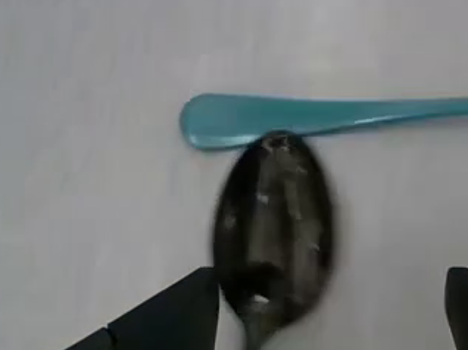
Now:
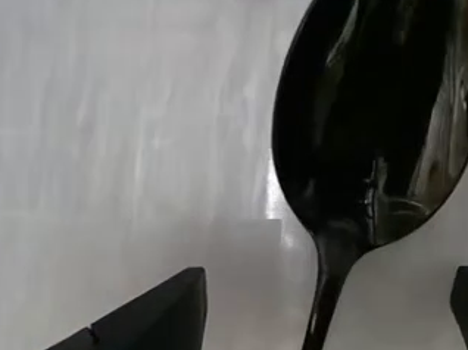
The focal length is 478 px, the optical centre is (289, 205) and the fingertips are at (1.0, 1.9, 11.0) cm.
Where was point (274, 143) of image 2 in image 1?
[210, 248]
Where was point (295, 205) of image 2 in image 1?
[227, 296]
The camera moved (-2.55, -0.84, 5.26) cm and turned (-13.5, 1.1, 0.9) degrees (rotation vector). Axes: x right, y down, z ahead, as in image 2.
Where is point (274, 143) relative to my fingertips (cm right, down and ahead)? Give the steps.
In image 1: (210, 248)
Lens distortion: small
Without the rotation = (210, 248) rotated by (13.5, -1.1, -0.9) degrees = (200, 136)
Disparity in x = 200 − 274 = -74 px
Pixels from centre = 200 − 289 = -89 px
Depth = (focal length × move right − pixels from centre × move ahead) ÷ disparity = (478 × (-2.55) − (-89) × 5.26) ÷ (-74) = (-1218.9 − (-468.14)) ÷ (-74) = -750.76 ÷ (-74) = 10.1 cm
Right of the camera = (x − centre x) × depth ÷ focal length = (274 − 289) × 10.1 ÷ 478 = -0.3 cm
Down from the camera = (y − centre y) × depth ÷ focal length = (143 − 205) × 10.1 ÷ 478 = -1.3 cm
From the fingertips = (right, down, depth) − fingertips = (-0.3, -1.3, 10.1) − (1.0, 1.9, 11.0) = (-1.3, -3.2, -0.9) cm
Between the fingers? no
